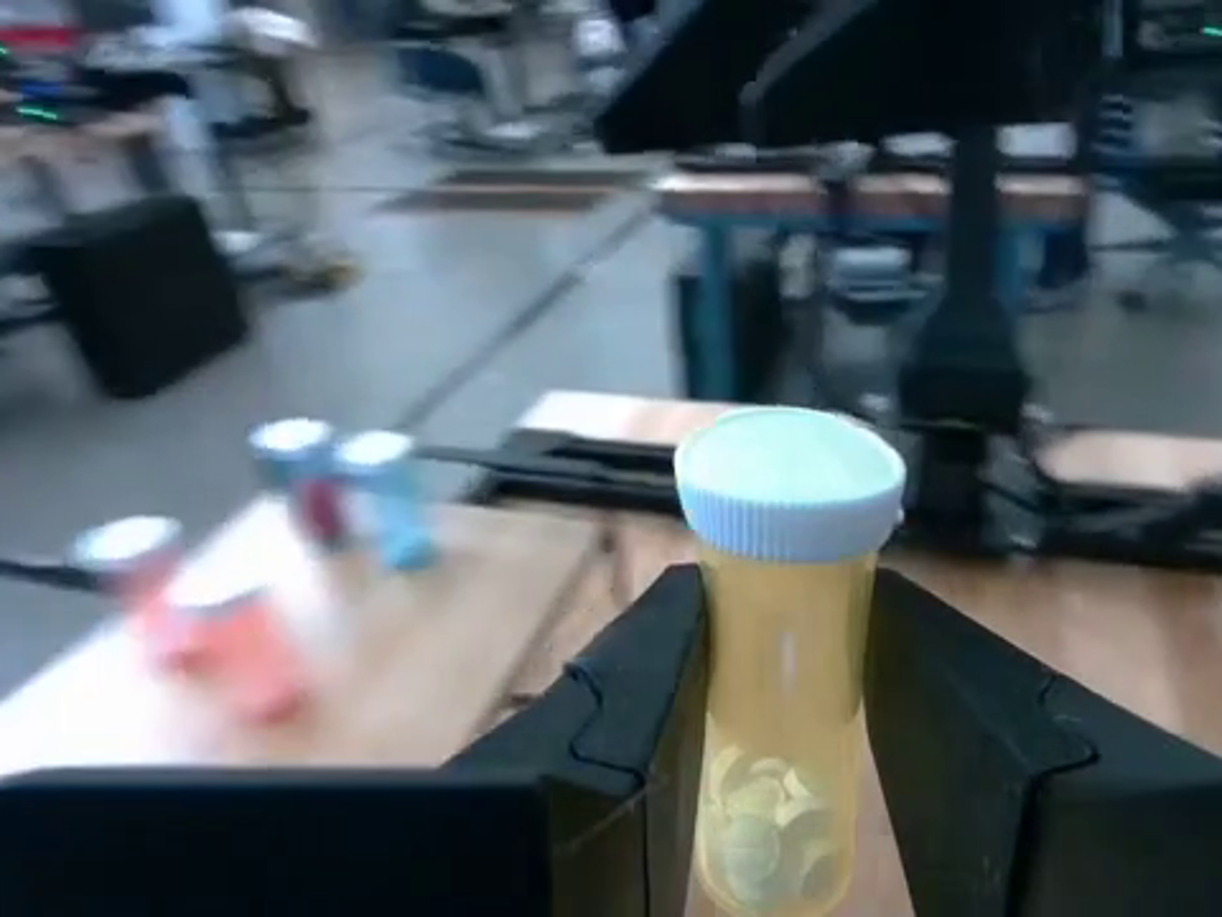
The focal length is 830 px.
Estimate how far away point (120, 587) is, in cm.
30.9
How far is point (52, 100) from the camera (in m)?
2.971
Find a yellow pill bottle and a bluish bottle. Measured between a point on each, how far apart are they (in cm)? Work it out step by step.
Yellow pill bottle: at (793, 475), depth ≈ 8.7 cm
Bluish bottle: at (372, 454), depth ≈ 35.4 cm
Offset in the image plane ≈ 15.7 cm
Depth offset = 35.4 - 8.7 = 26.7 cm
Total distance = √(offset in the image plane² + depth offset²) = √(15.7² + 26.7²) = 31.0 cm
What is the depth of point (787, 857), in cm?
10.2
